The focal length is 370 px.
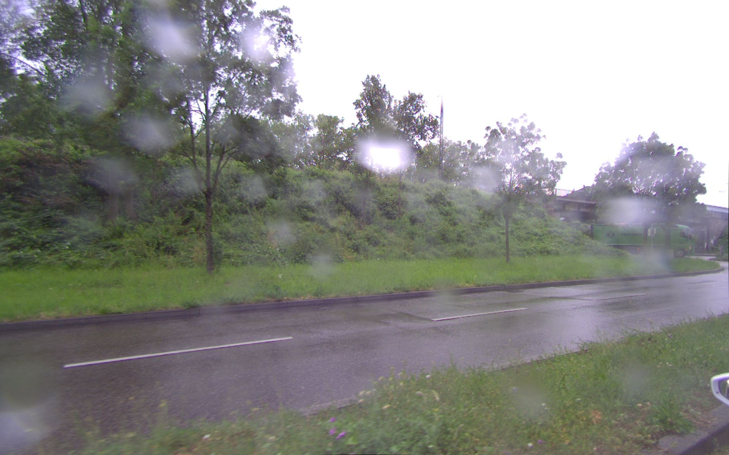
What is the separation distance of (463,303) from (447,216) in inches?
589

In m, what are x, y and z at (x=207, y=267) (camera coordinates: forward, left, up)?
(12.36, 5.28, -1.20)

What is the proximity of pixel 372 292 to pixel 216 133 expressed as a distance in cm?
638

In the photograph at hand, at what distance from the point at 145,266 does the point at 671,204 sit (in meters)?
33.0

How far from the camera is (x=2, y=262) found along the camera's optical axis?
37.9ft

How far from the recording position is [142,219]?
16.4 m

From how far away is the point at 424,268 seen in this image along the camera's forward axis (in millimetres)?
15603

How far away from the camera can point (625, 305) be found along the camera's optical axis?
30.0 ft

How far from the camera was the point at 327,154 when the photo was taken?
52.9 metres

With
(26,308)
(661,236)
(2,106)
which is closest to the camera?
(26,308)

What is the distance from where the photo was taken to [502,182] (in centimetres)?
1921

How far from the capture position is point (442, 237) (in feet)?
76.5

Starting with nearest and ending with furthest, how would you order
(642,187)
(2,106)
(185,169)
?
(2,106) < (185,169) < (642,187)

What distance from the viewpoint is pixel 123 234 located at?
50.2 feet

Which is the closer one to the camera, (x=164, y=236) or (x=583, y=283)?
(x=164, y=236)

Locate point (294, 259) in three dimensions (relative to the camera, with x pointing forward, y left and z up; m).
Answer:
(15.88, 3.12, -1.20)

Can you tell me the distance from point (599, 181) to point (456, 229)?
12.8 metres

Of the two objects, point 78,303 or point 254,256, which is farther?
point 254,256

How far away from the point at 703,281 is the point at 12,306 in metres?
22.1

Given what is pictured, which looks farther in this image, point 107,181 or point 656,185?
point 656,185

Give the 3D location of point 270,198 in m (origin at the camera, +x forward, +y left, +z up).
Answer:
(20.43, 5.31, 1.65)

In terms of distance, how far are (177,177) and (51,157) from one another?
17.1 feet

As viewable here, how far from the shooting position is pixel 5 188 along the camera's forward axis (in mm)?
15329
